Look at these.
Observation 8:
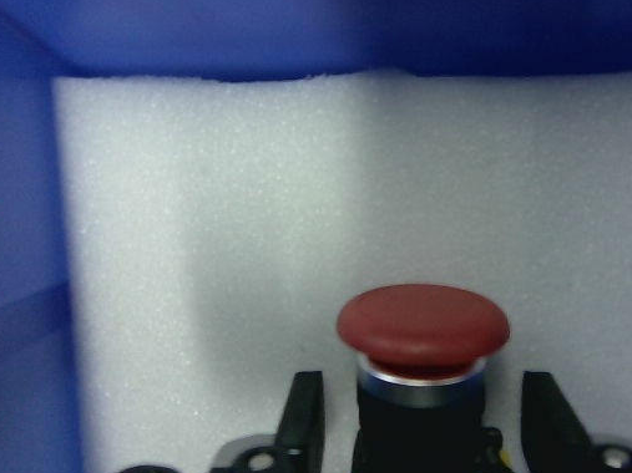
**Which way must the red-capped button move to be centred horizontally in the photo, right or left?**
left

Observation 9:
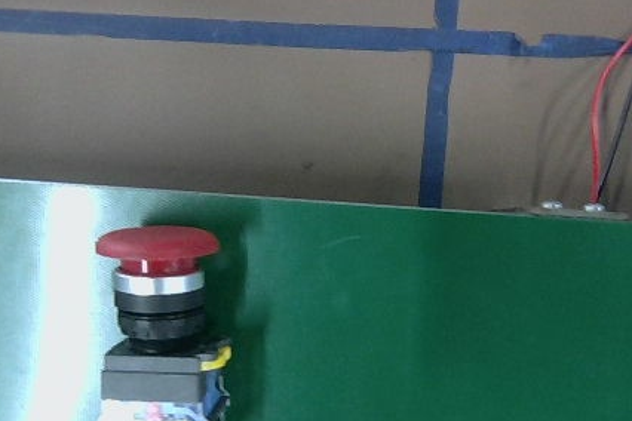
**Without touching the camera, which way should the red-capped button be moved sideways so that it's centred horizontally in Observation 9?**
right

